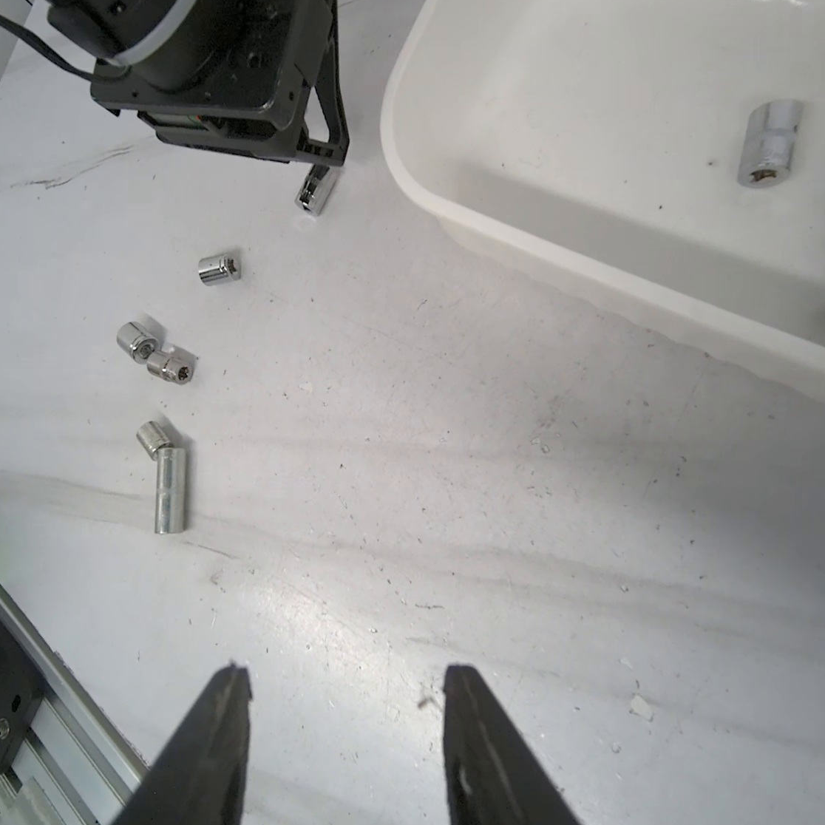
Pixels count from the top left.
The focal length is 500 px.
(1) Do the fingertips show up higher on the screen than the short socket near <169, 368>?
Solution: No.
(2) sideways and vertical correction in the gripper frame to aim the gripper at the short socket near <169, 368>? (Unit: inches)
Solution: Left: 4.5 in, down: 1.2 in.
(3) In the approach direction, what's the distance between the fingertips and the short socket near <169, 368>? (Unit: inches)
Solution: Approx. 9.0 in.
